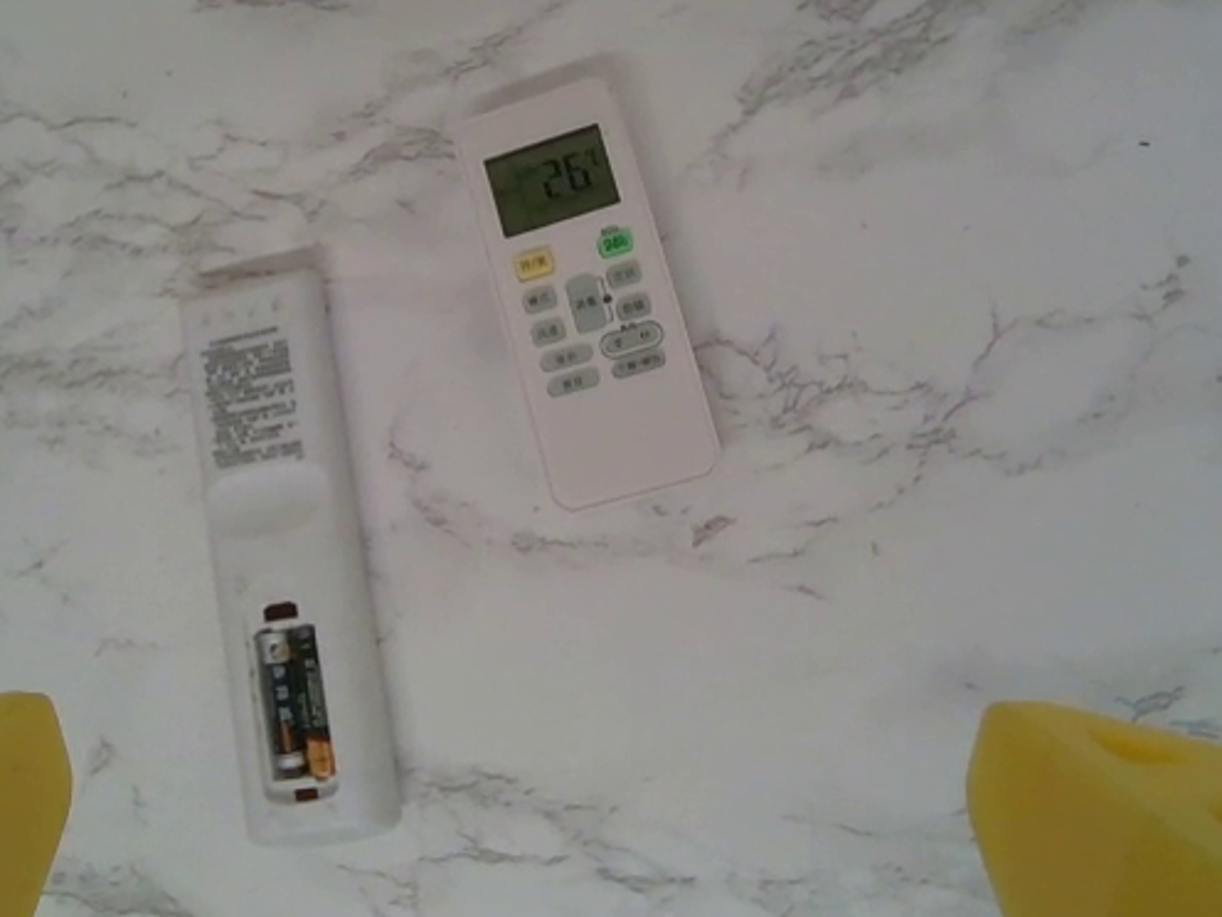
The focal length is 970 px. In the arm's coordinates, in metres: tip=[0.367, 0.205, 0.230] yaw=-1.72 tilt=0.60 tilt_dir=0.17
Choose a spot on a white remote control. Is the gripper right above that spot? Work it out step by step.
White remote control: pixel (287, 538)
Spot straight below the gripper: (668, 581)
Offset right in the picture: about -0.118 m
Offset up in the picture: about 0.013 m
Picture right, in the arm's axes = (cos(yaw), sin(yaw)) = (cos(-1.72), sin(-1.72)) = (-0.149, -0.989)
Picture up, in the arm's axes = (-sin(yaw), cos(yaw)) = (0.989, -0.149)
Move = offset right * picture right + offset up * picture up = -0.118 * (-0.149, -0.989) + 0.013 * (0.989, -0.149) = (0.030, 0.115) m
Target = tip + move = (0.367, 0.205) + (0.030, 0.115) = (0.397, 0.320) m
Distance to move = sqrt(0.030^2 + 0.115^2) = 0.119 m
Lined up (within 0.02 m)? 0.119 >= 0.02, so no
